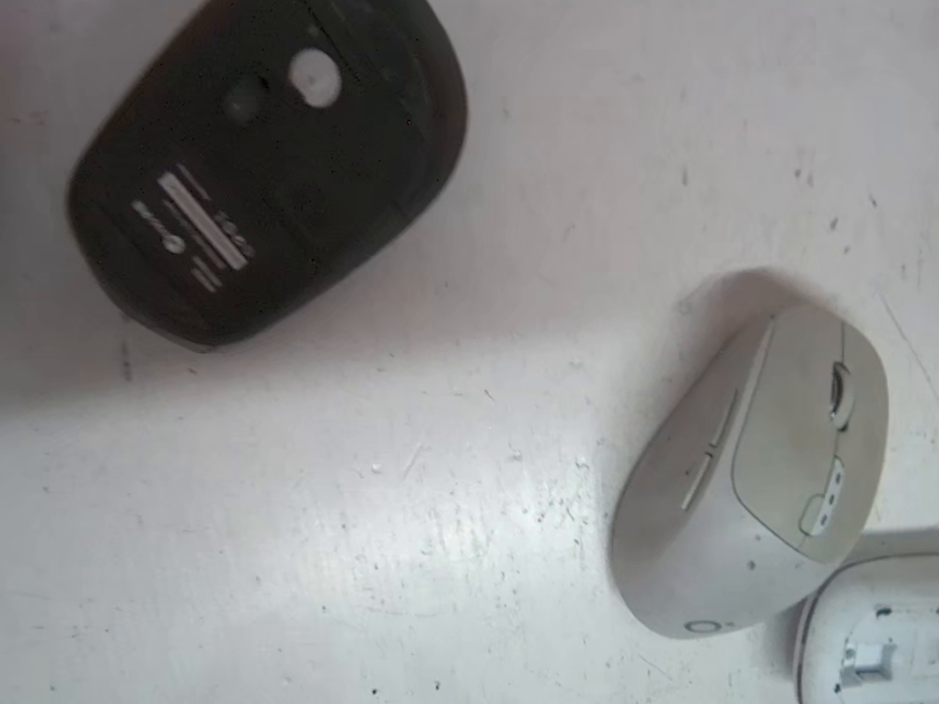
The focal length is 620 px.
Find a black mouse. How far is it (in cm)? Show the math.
Position in the image: (274, 149)
Endpoints: (105, 289), (429, 6)
Apparent size = √((429 - 105)² + (289 - 6)²) = 430 px
True size ≈ 9.4 cm
Distance = focal length · true size / apparent size = 620 · 9.4 / 430 = 13.6 cm
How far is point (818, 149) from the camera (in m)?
0.19
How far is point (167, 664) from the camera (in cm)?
18.7
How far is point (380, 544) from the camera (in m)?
0.19
